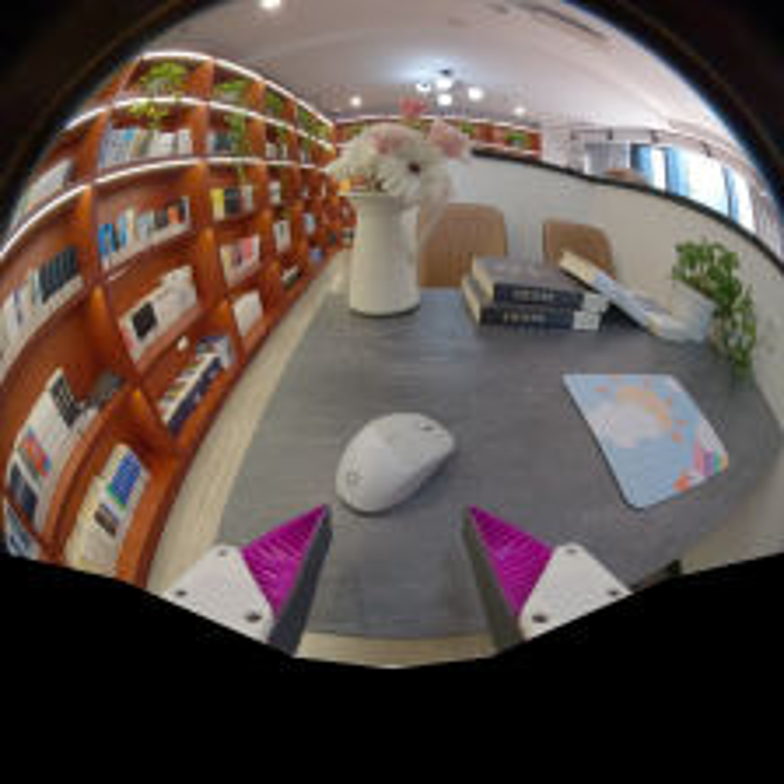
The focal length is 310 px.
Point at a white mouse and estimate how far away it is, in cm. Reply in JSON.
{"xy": [393, 456], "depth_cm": 22.4}
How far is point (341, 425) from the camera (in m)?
0.31
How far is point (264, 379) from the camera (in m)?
1.73
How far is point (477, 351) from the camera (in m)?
0.41
